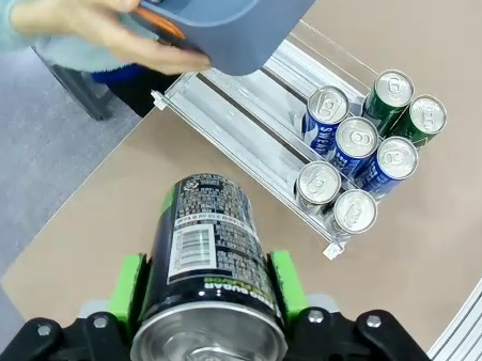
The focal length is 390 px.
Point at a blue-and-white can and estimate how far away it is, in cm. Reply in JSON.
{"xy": [327, 105], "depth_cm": 45.1}
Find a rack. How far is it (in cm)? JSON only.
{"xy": [248, 115], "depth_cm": 60.9}
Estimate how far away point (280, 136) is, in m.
0.587
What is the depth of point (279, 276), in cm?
12.9
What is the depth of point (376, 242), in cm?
52.2
